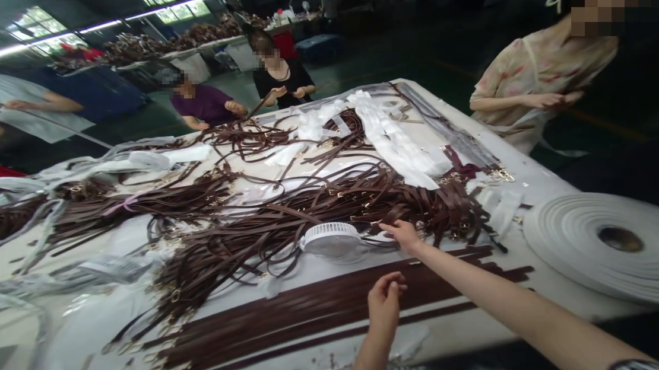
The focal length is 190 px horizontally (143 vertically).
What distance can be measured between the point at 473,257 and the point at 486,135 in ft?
2.608

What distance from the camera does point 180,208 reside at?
39.91 inches

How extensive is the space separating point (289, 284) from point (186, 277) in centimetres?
38.6

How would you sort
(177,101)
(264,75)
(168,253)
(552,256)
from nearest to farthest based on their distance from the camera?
(552,256) → (168,253) → (264,75) → (177,101)

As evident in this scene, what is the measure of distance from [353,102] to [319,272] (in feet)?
4.963

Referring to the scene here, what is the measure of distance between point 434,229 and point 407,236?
0.794ft

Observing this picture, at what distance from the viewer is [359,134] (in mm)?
1091

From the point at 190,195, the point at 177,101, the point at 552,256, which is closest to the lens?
the point at 552,256

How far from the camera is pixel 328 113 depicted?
1.350 m

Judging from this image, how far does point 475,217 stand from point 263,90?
6.664ft

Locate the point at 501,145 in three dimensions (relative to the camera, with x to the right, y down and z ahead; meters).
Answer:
(0.813, -0.252, 0.806)

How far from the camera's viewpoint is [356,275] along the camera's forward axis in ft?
1.980

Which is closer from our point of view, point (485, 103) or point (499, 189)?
point (499, 189)

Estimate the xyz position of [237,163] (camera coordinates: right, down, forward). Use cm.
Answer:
(-58.0, -18.1, 130.0)

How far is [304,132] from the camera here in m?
1.257

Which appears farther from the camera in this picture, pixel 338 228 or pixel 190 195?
pixel 190 195

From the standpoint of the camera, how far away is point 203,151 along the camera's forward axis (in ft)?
4.993

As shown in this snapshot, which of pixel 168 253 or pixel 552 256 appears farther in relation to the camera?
pixel 168 253

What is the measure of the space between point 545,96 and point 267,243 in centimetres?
146.1

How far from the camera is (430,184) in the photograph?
666 millimetres

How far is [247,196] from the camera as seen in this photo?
40.36 inches

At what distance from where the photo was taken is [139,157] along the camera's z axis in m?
1.316

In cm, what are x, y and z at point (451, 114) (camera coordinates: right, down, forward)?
(74.8, -57.1, 108.8)
